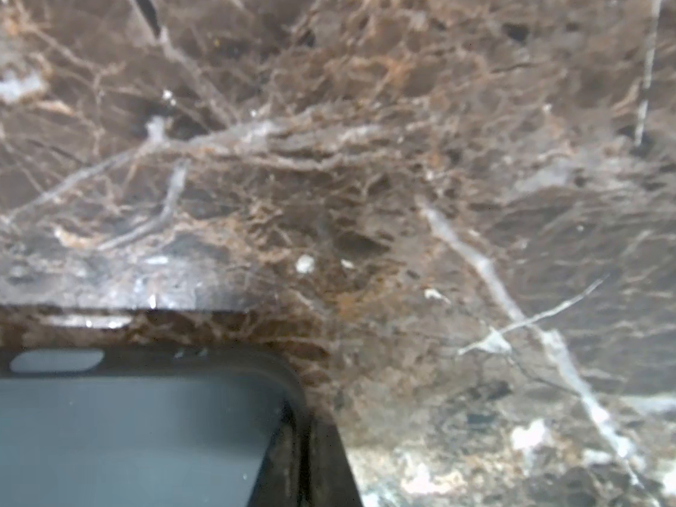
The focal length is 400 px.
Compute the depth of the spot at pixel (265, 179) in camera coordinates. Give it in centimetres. 8.0 cm
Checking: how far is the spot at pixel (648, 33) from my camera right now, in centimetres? 7.5 cm
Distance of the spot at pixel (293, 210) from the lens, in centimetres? 8.2 cm
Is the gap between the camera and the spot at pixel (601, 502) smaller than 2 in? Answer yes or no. No
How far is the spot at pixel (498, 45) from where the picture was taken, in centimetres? 7.4 cm
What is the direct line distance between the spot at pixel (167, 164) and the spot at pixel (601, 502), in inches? 5.2 in
